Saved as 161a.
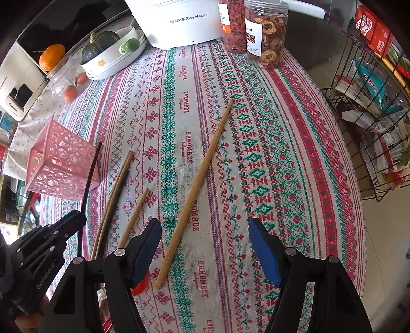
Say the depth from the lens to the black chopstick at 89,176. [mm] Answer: 166
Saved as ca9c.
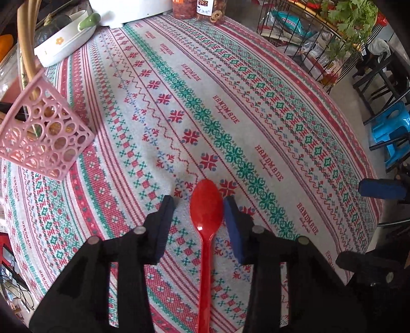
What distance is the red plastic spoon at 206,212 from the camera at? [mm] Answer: 115
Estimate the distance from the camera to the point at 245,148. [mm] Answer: 144
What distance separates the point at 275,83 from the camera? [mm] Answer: 178
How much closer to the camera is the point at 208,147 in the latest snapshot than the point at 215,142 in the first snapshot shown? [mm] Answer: 23
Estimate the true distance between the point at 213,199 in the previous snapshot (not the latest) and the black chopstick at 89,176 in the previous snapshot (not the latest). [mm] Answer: 162
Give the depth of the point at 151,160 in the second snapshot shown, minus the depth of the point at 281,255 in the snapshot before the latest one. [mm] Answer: 69
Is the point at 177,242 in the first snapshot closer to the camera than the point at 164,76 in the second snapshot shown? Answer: Yep.
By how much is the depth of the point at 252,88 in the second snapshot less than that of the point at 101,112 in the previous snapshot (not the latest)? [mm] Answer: 56
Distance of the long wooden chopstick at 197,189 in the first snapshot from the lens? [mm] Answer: 158
